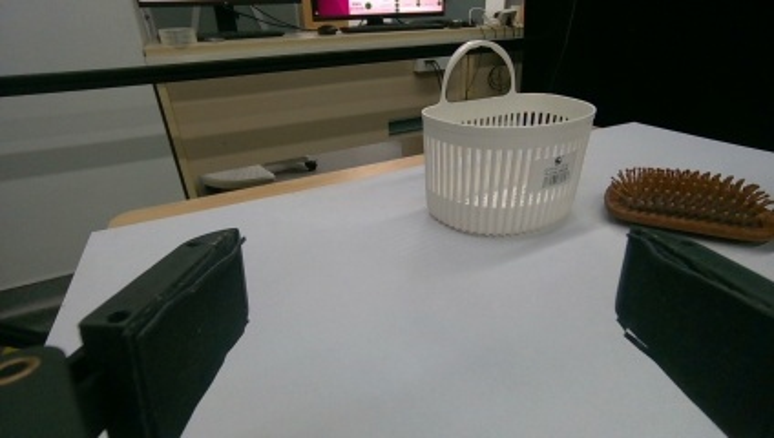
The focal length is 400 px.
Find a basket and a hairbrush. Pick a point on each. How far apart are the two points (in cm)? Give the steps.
Basket: pixel (506, 165), depth ≈ 31.7 cm
Hairbrush: pixel (689, 199), depth ≈ 35.2 cm
Difference in the image plane ≈ 17.7 cm
Depth difference = 35.2 - 31.7 = 3.5 cm
Total distance = sqrt(difference in the image plane^2 + depth difference^2) = sqrt(17.7^2 + 3.5^2) = 18.0 cm
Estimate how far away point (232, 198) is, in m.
0.514
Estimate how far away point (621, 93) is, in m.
1.509
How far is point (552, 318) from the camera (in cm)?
26.0
